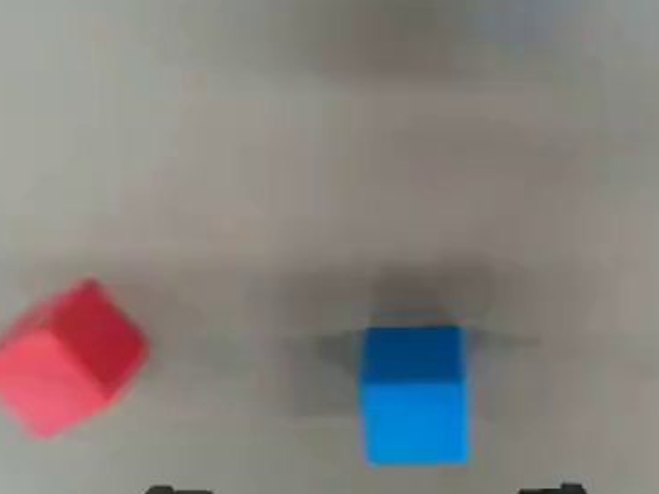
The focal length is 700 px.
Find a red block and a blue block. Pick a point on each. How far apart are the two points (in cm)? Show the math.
Red block: at (67, 357), depth ≈ 22.5 cm
Blue block: at (415, 402), depth ≈ 23.3 cm
Offset in the image plane ≈ 11.4 cm
Depth offset = 23.3 - 22.5 = 0.8 cm
Straight-line distance = √(offset in the image plane² + depth offset²) = √(11.4² + 0.8²) = 11.4 cm
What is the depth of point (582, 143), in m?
0.227
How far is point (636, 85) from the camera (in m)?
0.219
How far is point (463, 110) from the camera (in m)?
0.223
